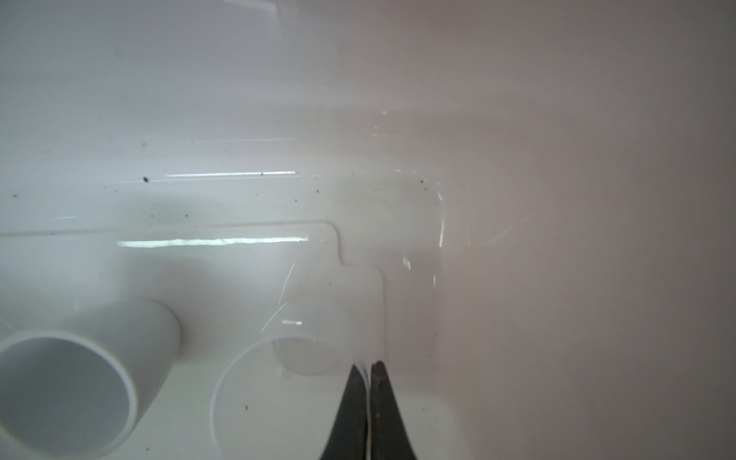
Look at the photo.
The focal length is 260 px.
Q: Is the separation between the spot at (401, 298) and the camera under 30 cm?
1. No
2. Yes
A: 2
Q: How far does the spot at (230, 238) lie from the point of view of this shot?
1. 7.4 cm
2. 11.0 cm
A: 2
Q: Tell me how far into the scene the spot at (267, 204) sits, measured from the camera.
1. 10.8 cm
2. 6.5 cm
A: 1
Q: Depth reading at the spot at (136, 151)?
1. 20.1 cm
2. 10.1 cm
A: 2
